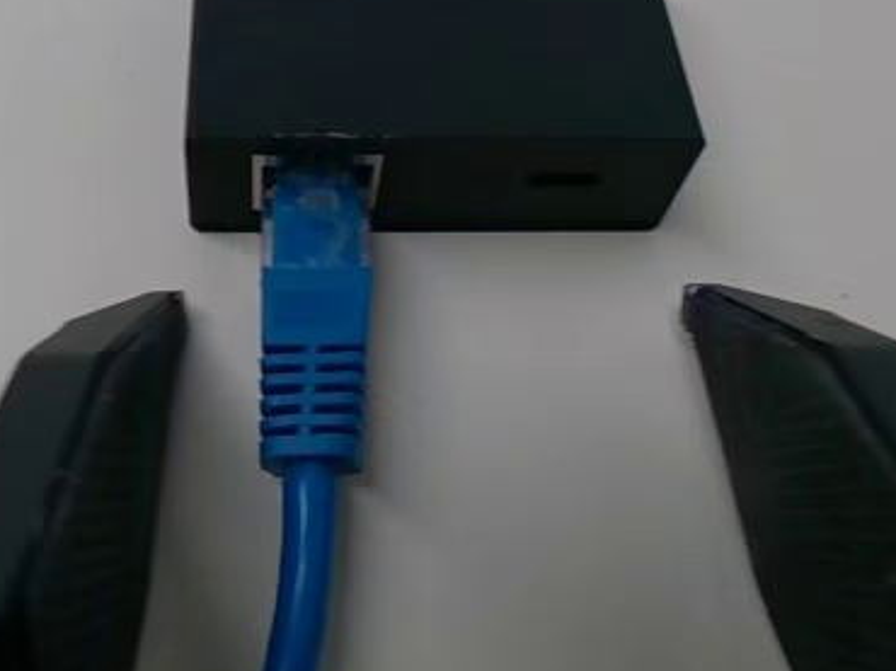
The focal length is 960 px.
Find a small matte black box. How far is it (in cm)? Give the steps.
Pixel: (458, 23)
Edge pixels: (192, 44), (674, 44)
Size in pixels = 674 − 192 = 482 px
Physical size ≈ 5.5 cm
Distance from the camera = focal length × physical size / size in pixels = 960 × 5.5 / 482 = 11.0 cm
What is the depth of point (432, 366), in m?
0.110
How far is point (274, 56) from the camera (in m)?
0.106
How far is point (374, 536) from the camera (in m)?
0.099
